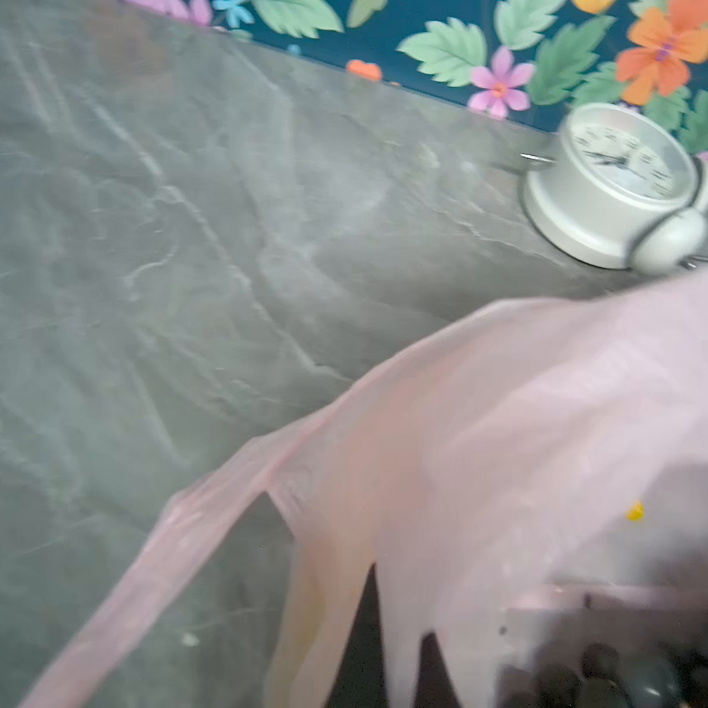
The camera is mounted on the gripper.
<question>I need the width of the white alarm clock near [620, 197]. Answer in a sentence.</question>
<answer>My estimate is 11.5 centimetres.</answer>
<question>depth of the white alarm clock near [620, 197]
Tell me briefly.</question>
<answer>26.3 centimetres from the camera.</answer>
